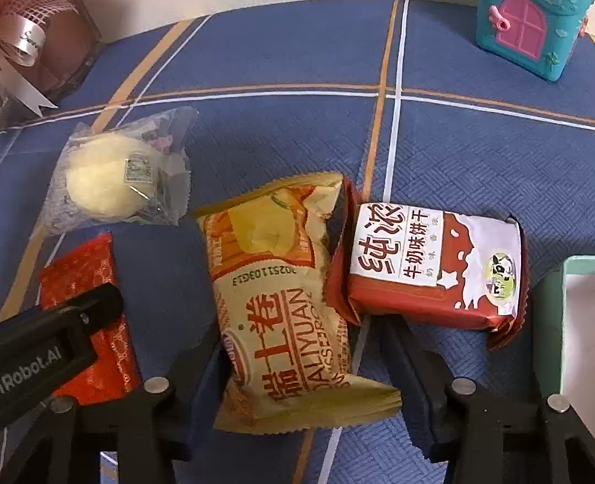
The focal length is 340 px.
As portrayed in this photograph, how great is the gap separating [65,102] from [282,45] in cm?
26.0

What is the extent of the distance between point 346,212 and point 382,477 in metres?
0.102

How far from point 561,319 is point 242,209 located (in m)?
0.113

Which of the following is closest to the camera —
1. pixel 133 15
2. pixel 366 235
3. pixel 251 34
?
pixel 366 235

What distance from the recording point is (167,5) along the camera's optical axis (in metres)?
0.291

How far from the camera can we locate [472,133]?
0.500 feet

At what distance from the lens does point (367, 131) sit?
0.165m

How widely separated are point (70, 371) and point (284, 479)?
86 mm

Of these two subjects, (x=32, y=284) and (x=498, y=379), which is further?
(x=32, y=284)

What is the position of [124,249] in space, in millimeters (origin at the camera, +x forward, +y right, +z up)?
(170, -96, -5)

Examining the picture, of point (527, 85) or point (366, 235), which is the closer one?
point (366, 235)

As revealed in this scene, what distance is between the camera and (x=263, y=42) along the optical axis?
9.18 inches

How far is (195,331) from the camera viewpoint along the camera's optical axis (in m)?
0.140

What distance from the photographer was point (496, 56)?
182mm

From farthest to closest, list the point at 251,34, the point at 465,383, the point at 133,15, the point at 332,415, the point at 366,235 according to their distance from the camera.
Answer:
1. the point at 133,15
2. the point at 251,34
3. the point at 366,235
4. the point at 332,415
5. the point at 465,383

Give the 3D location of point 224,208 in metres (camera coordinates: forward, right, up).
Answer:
(0.113, -0.025, 0.011)

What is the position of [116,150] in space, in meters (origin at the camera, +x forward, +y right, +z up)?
(0.154, -0.095, 0.047)

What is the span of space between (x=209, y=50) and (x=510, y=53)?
0.239 m

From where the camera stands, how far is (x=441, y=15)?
21.5cm

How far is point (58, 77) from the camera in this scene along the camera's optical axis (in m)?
0.285

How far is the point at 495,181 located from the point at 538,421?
114mm

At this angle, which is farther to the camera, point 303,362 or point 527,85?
point 527,85

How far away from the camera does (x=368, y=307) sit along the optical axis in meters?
0.111
